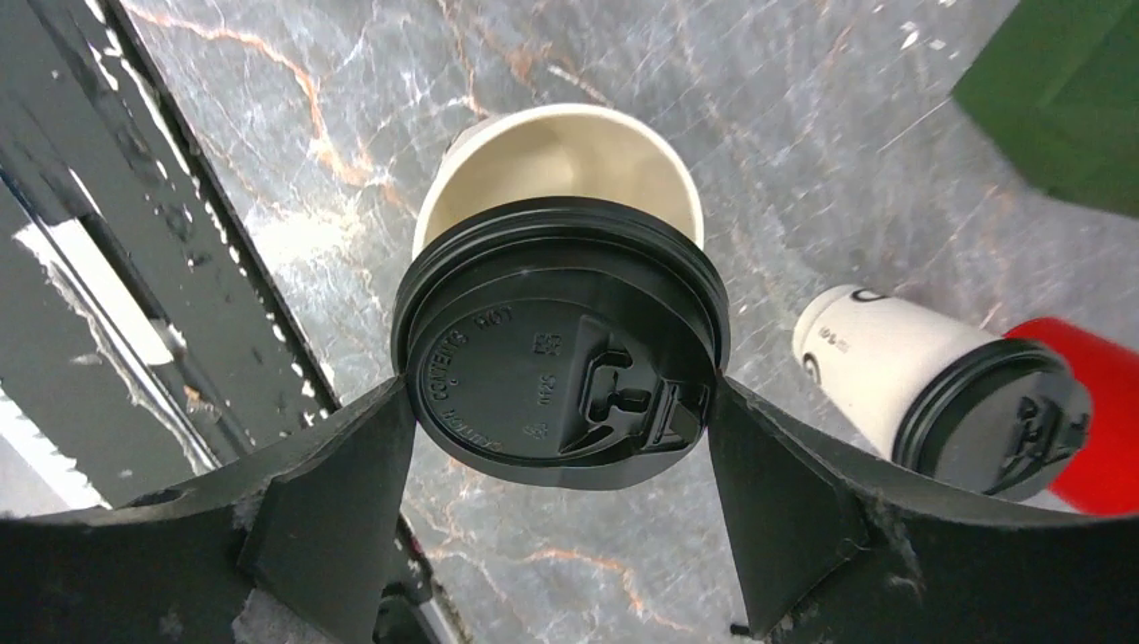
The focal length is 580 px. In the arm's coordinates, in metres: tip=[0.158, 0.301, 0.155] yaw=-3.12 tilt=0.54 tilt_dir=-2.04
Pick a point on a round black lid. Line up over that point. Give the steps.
Round black lid: pixel (559, 338)
Going straight down, the gripper lands at: (560, 389)
Error right in the image ≈ -0.003 m
Error up in the image ≈ 0.018 m
Image right, in the arm's axes = (cos(yaw), sin(yaw)) = (cos(-3.12), sin(-3.12)) = (-1.000, -0.022)
Image up, in the arm's axes = (-sin(yaw), cos(yaw)) = (0.022, -1.000)
Move = error right × image right + error up × image up = -0.003 × (-1.000, -0.022) + 0.018 × (0.022, -1.000) = (0.003, -0.018) m
Target = tip + move = (0.158, 0.301) + (0.003, -0.018) = (0.161, 0.283) m
Distance to move = √(0.003² + (-0.018)²) = 0.018 m
Lined up before moving (within 0.02 m)? 0.018 < 0.02, so yes
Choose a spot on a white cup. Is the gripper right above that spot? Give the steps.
White cup: pixel (555, 150)
Going straight down, the gripper lands at: (560, 389)
Error right in the image ≈ 0.036 m
Error up in the image ≈ 0.040 m
Image right, in the arm's axes = (cos(yaw), sin(yaw)) = (cos(-3.12), sin(-3.12)) = (-1.000, -0.022)
Image up, in the arm's axes = (-sin(yaw), cos(yaw)) = (0.022, -1.000)
Move = error right × image right + error up × image up = 0.036 × (-1.000, -0.022) + 0.040 × (0.022, -1.000) = (-0.035, -0.041) m
Target = tip + move = (0.158, 0.301) + (-0.035, -0.041) = (0.123, 0.260) m
Distance to move = √((-0.035)² + (-0.041)²) = 0.054 m
Lined up (within 0.02 m)? 0.054 ≥ 0.02, so no
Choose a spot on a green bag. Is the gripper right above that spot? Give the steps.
Green bag: pixel (1045, 90)
Going straight down, the gripper lands at: (560, 389)
Error right in the image ≈ 0.256 m
Error up in the image ≈ 0.066 m
Image right, in the arm's axes = (cos(yaw), sin(yaw)) = (cos(-3.12), sin(-3.12)) = (-1.000, -0.022)
Image up, in the arm's axes = (-sin(yaw), cos(yaw)) = (0.022, -1.000)
Move = error right × image right + error up × image up = 0.256 × (-1.000, -0.022) + 0.066 × (0.022, -1.000) = (-0.255, -0.072) m
Target = tip + move = (0.158, 0.301) + (-0.255, -0.072) = (-0.097, 0.229) m
Distance to move = √((-0.255)² + (-0.072)²) = 0.265 m
Lined up (within 0.02 m)? 0.265 ≥ 0.02, so no
